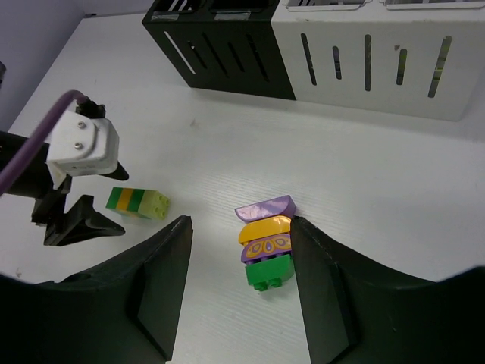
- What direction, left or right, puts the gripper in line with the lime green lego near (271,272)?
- right
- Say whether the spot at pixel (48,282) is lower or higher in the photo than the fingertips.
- lower
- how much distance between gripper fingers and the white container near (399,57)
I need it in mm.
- ~234 mm
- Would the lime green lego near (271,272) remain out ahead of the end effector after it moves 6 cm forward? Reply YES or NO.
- NO
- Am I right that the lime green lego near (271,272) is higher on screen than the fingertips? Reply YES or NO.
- NO
